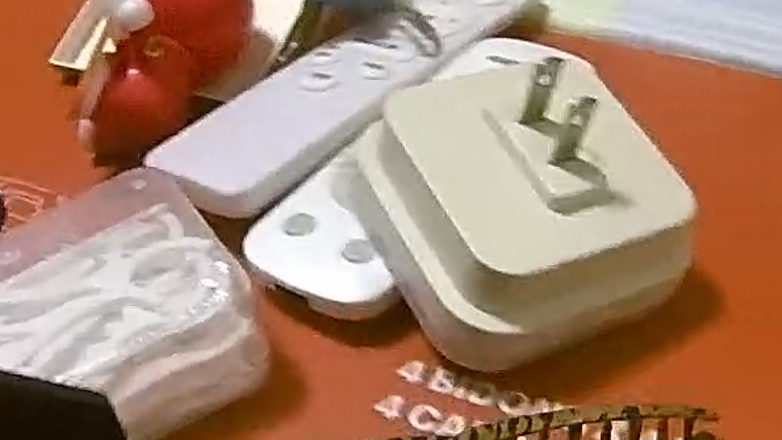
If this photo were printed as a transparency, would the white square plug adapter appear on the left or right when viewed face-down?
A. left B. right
A. left

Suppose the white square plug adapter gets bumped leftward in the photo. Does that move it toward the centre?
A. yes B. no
A. yes

